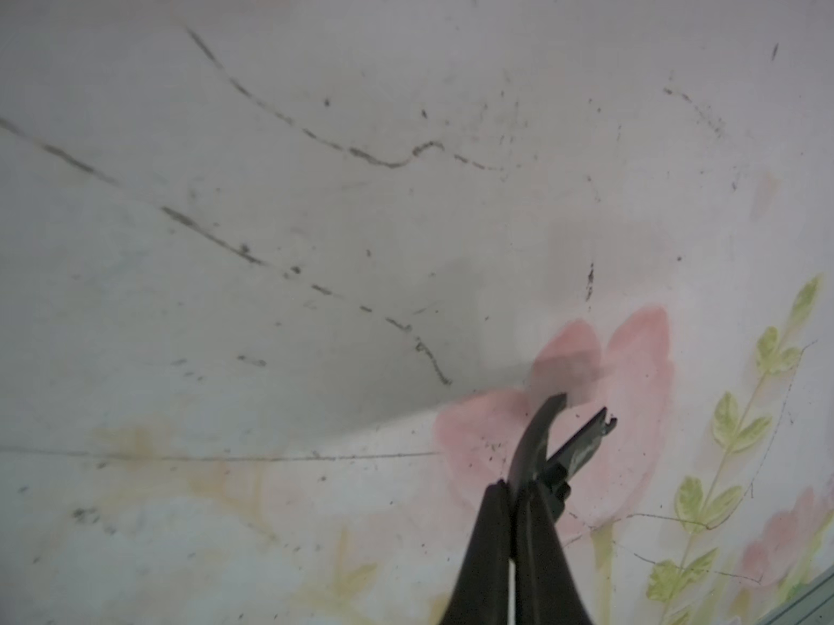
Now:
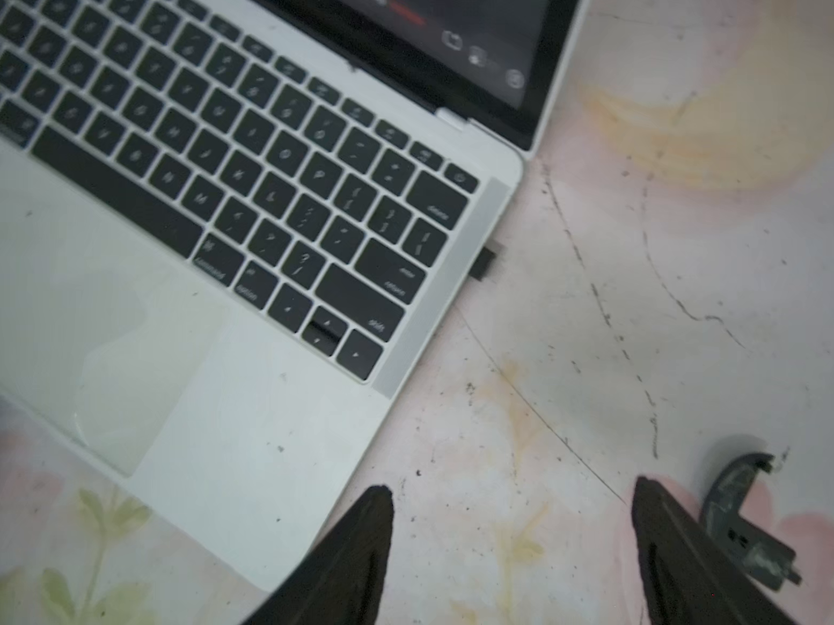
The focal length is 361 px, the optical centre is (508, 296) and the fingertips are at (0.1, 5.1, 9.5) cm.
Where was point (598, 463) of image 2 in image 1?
[379, 443]
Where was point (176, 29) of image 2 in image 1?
out of view
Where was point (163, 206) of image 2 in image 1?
out of view
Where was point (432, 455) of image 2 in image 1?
[119, 623]
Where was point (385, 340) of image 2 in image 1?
out of view
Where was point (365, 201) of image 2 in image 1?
out of view
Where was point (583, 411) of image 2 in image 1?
[310, 407]
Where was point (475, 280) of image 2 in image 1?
out of view
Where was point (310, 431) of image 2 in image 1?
out of view
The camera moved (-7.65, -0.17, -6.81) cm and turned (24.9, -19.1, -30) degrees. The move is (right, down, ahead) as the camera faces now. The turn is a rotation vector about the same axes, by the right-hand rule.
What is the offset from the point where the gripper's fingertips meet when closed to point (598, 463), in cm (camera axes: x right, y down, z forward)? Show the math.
In image 1: (379, 443)
Lens distortion: small
With the camera's turn undone = (379, 443) rotated by (-24.9, 19.1, 30) degrees = (377, 563)
Shift in x = 377 - 598 = -221 px
Pixels from centre = 377 - 508 = -131 px
Depth = (focal length · move right - pixels from centre · move ahead) / shift = (361 · (-7.65) - (-131) · (-6.81)) / (-221) = (-2761.65 - 892.11) / (-221) = -3653.76 / (-221) = 16.5 cm
Right of the camera ≈ 4.1 cm
Down from the camera ≈ 7.1 cm
From the fingertips = (right, down, depth) - fingertips = (4.1, 7.1, 16.5) - (0.1, 5.1, 9.5) = (4.0, 2.0, 7.0) cm
Between the fingers? no
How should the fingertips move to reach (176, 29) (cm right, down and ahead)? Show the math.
In image 1: out of view, so can't triangulate
Depth ≈ 17.3 cm
Right of the camera ≈ -16.0 cm
Down from the camera ≈ -12.0 cm
From the fingertips = (right, down, depth) - fingertips = (-16.0, -12.0, 17.3) - (0.1, 5.1, 9.5) = (-16.1, -17.1, 7.8) cm
Between the fingers? no
